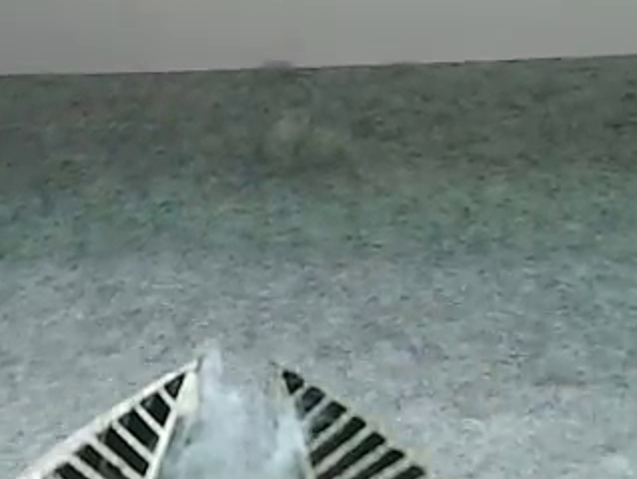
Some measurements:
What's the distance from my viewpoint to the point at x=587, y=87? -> Close to 48.5 centimetres.
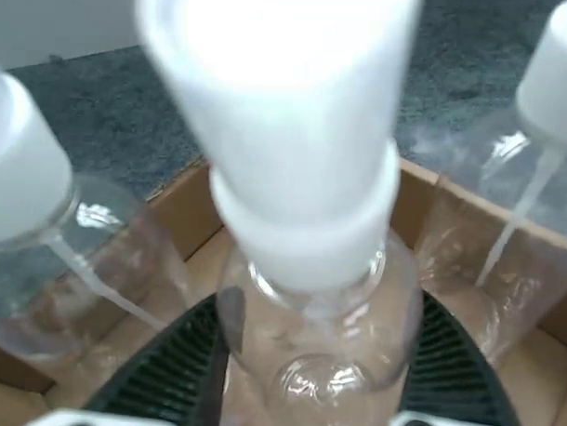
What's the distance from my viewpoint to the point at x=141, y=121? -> Close to 25.4 centimetres.
